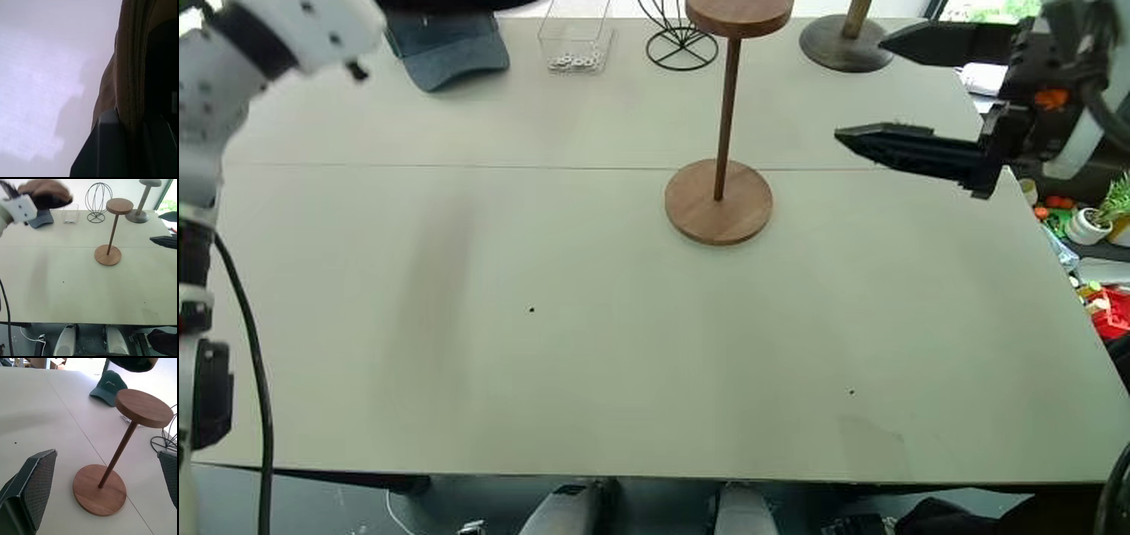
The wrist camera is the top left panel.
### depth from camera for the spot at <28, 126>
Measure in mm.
Depth: 532 millimeters.

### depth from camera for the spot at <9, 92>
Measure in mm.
Depth: 549 millimeters.

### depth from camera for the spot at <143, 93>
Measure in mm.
Depth: 80 millimeters.

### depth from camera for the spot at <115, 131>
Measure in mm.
Depth: 73 millimeters.

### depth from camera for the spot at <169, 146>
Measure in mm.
Depth: 67 millimeters.

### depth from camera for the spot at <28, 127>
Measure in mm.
Depth: 532 millimeters.

